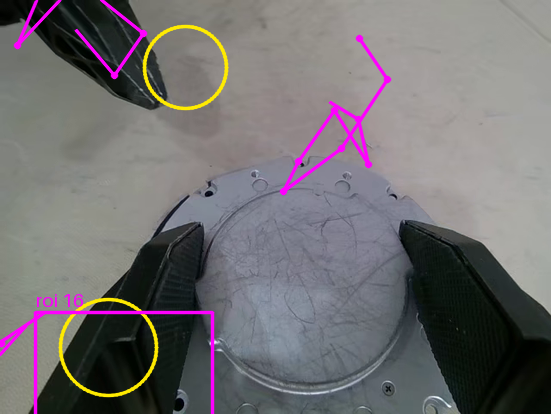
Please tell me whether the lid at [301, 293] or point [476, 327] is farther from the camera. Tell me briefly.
The lid at [301, 293] is further.
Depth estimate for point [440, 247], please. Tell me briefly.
Close to 8.0 centimeters.
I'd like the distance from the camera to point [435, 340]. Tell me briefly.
That's 8.0 centimeters.
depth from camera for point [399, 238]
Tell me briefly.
I'd estimate 10.2 centimeters.
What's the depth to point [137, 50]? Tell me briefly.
10.9 centimeters from the camera.
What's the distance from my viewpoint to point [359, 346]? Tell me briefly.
Approximately 8.5 centimeters.
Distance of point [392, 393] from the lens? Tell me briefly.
Point [392, 393] sits about 8.2 centimeters away.
